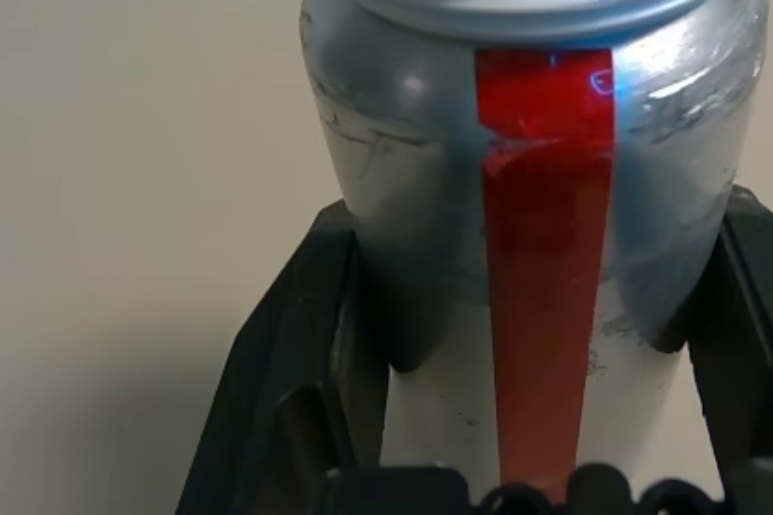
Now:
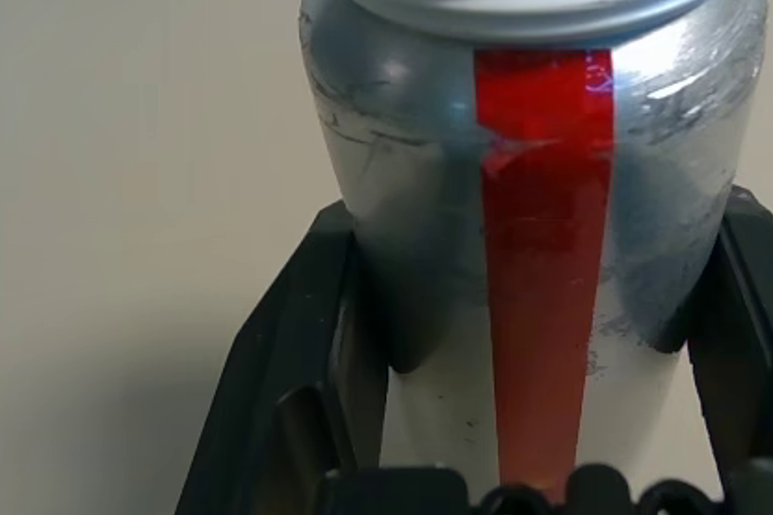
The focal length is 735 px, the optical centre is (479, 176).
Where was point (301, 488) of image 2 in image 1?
on the gripper
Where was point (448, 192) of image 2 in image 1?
on the gripper
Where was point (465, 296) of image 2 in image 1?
on the gripper
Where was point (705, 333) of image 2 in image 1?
on the gripper
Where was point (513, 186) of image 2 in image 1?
on the gripper
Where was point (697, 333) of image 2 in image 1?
on the gripper
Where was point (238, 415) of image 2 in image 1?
on the gripper
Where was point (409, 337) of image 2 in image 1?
on the gripper
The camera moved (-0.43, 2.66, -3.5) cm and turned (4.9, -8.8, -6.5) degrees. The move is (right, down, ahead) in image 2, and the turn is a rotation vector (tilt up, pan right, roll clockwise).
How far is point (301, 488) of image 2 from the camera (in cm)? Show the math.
Match in image 1: it moves with the camera, so can't triangulate
Depth ≈ 7.9 cm
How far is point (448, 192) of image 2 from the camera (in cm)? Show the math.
Match in image 1: it moves with the camera, so can't triangulate
Depth ≈ 7.2 cm
